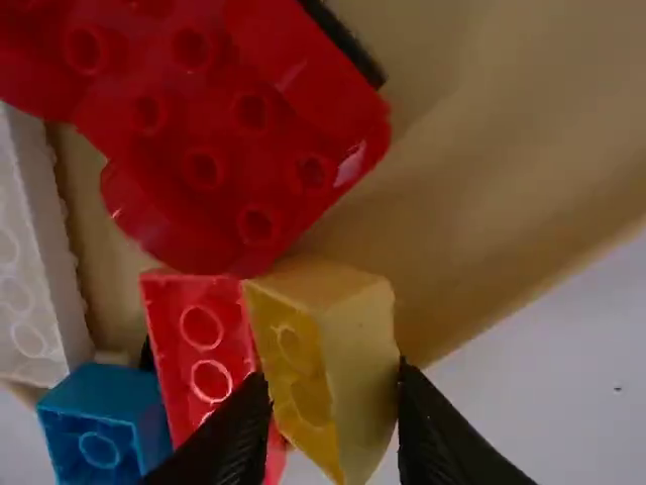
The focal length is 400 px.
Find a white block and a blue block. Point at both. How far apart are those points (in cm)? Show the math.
White block: pixel (30, 293), depth ≈ 11.4 cm
Blue block: pixel (101, 415), depth ≈ 10.4 cm
Gap in the image plane ≈ 4.1 cm
Depth gap = 11.4 − 10.4 = 1.0 cm
Straight-line distance = √(gap in the image plane² + depth gap²) = √(4.1² + 1.0²) = 4.2 cm
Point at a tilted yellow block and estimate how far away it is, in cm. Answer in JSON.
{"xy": [363, 364], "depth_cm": 8.3}
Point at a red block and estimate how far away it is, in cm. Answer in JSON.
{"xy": [201, 353], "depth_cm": 10.0}
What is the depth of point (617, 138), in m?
0.09
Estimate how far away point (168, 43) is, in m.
0.07
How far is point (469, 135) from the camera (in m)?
0.09
